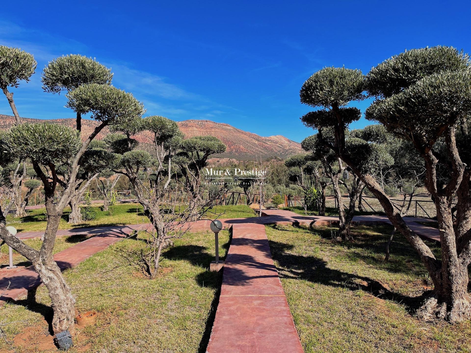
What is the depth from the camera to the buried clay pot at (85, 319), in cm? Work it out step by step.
Edges: (75, 318), (97, 314)
Real size across the line of sight ≈ 31.4 cm
Size in the image = √((97 − 75)² + (318 − 314)²) = 22 px
Focal length ≈ 280 px
Distance from the camera = focal length × real size / size in the image = 280 × 31.4 / 22 = 399.6 cm
